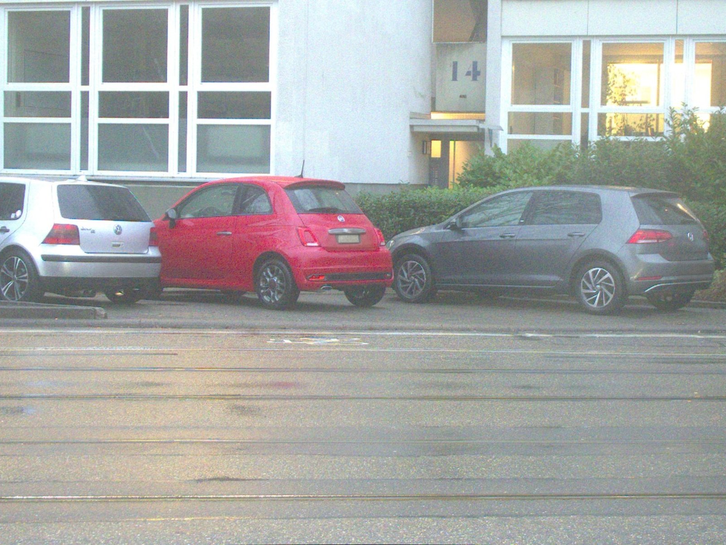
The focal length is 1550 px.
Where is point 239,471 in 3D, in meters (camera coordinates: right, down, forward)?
(-0.62, 0.99, 7.79)

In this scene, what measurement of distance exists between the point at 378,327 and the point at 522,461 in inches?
286

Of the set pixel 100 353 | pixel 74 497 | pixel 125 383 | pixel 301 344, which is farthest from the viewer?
pixel 301 344

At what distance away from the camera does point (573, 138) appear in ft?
101

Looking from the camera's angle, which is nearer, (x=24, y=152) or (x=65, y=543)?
(x=65, y=543)

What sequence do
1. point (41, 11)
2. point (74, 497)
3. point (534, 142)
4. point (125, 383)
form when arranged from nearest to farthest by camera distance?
point (74, 497) < point (125, 383) < point (41, 11) < point (534, 142)

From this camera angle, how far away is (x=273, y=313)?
16.8m

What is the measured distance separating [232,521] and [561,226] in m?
11.6

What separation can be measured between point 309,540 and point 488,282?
1201 centimetres

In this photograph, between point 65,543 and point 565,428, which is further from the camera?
point 565,428

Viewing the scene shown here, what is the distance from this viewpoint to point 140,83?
85.2 feet

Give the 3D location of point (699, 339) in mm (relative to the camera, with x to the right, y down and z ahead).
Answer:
(3250, 645, 15070)

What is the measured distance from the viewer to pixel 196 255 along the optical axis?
18216 millimetres

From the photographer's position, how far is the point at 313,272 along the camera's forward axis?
16953 millimetres

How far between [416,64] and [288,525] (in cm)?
2438

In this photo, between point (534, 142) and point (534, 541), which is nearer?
point (534, 541)

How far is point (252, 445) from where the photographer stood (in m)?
8.57

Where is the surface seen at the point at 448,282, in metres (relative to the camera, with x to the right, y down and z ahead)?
(1.02, 0.12, 18.71)

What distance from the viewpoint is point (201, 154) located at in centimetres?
2564

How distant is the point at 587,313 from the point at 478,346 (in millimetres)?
3827

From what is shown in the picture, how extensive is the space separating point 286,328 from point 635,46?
1666cm

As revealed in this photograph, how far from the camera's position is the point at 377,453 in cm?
836

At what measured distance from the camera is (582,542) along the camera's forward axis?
21.5 feet
